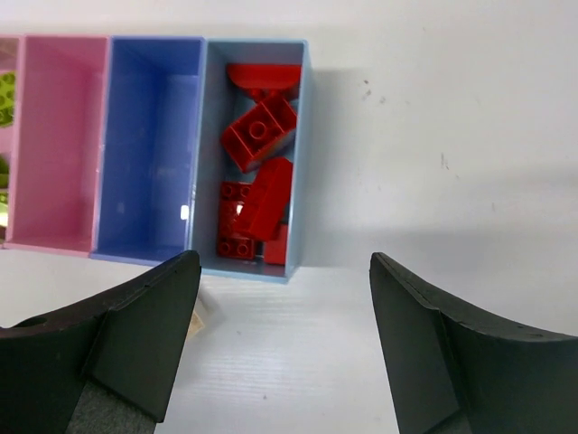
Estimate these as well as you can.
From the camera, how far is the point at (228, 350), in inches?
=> 12.6 in.
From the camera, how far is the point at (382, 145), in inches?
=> 11.9 in.
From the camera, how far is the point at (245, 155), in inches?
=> 11.1 in.
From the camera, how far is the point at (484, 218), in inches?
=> 11.5 in.
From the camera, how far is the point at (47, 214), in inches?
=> 11.9 in.
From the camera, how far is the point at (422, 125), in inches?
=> 11.8 in.
